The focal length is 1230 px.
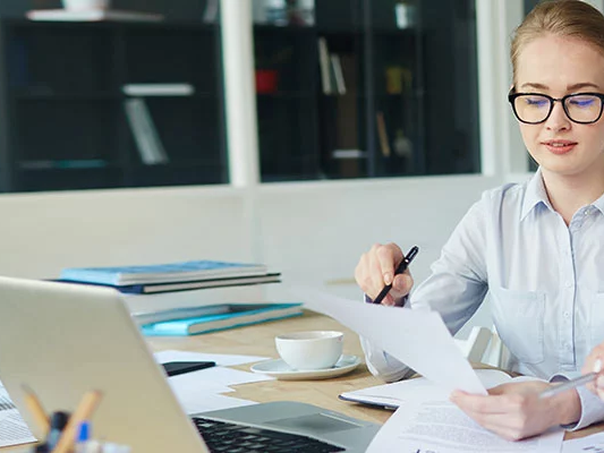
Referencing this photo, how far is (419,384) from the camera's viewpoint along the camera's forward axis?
5.02 feet

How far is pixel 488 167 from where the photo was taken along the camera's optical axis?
452 centimetres

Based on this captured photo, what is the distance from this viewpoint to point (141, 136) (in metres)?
6.08

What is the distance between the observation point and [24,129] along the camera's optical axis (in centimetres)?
603

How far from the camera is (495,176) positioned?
4486 mm

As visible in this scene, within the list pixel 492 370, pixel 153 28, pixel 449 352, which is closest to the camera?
pixel 449 352

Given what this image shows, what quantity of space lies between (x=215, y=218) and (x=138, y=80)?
2.37 metres

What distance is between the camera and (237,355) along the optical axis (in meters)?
1.92

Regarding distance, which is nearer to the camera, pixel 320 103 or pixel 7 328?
pixel 7 328

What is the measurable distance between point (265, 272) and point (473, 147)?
2.37 meters

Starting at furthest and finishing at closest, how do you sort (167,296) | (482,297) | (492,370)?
1. (167,296)
2. (482,297)
3. (492,370)

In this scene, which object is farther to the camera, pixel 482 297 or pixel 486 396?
pixel 482 297

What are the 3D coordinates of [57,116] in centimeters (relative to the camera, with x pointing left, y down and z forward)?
(116, -53, 603)

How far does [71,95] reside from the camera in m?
5.97

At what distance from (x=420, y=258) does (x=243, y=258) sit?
647 millimetres

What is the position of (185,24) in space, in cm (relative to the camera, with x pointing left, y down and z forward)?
(58, -102, 629)

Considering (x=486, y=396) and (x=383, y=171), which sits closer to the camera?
(x=486, y=396)

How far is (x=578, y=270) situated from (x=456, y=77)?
9.25ft

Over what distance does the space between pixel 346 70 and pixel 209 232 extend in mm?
1031

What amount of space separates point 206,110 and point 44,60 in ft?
2.72

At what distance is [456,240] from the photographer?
1.97 meters

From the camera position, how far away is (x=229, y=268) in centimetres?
231

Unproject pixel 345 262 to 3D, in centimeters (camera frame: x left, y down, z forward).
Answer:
(-15, 12, 422)
